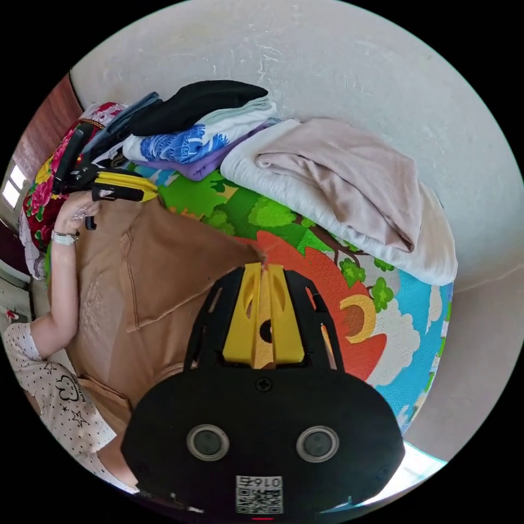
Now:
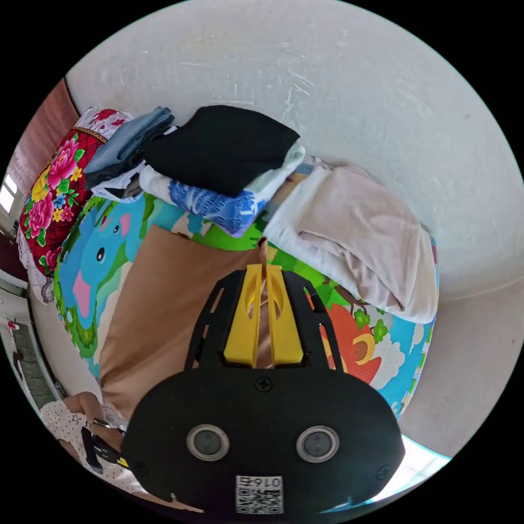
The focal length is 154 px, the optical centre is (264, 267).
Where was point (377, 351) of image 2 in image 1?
[380, 325]
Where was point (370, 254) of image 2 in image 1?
[344, 164]
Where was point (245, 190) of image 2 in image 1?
[197, 123]
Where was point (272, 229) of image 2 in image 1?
[228, 162]
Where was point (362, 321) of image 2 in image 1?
[354, 276]
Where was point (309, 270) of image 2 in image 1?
[274, 206]
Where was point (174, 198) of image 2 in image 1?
[142, 150]
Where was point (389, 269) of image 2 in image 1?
[377, 186]
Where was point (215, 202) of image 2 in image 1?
[169, 138]
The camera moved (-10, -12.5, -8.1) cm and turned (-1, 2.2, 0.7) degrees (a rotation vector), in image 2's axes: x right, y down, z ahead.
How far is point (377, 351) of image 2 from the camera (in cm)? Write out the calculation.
In image 1: (380, 325)
Lens distortion: too large to triangulate
Depth by eye ≈ 29.4 cm
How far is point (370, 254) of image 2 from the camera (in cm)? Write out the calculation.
In image 1: (344, 164)
Lens distortion: too large to triangulate
Depth by eye ≈ 25.6 cm
